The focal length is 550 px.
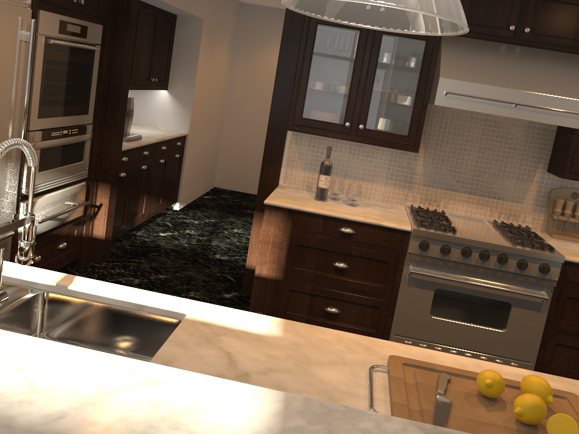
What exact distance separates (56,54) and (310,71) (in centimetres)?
160

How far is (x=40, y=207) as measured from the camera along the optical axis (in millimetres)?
3514

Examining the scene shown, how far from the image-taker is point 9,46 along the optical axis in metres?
2.88

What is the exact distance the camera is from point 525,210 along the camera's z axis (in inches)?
153

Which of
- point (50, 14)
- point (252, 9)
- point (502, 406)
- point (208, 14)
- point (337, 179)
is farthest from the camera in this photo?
point (252, 9)

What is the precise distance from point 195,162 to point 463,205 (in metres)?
3.65

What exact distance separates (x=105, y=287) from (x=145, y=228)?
373 cm

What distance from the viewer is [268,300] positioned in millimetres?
3653

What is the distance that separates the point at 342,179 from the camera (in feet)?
12.5

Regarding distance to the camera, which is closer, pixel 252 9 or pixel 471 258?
pixel 471 258

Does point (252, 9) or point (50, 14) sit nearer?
point (50, 14)

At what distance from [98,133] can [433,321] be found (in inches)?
108

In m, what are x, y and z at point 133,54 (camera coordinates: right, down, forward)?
(-1.45, -1.51, 5.01)

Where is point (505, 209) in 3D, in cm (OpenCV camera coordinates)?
(154, -5, 391)

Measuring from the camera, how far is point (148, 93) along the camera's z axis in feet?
20.0

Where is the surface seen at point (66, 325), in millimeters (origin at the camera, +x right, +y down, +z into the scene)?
(-734, 352, 1861)

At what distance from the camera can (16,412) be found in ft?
3.02

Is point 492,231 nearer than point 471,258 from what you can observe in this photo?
No

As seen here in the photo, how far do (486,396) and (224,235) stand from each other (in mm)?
4363

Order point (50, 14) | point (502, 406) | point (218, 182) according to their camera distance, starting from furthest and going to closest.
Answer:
point (218, 182)
point (50, 14)
point (502, 406)

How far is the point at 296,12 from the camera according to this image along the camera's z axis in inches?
149

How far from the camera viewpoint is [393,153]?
155 inches

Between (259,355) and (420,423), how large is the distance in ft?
2.04
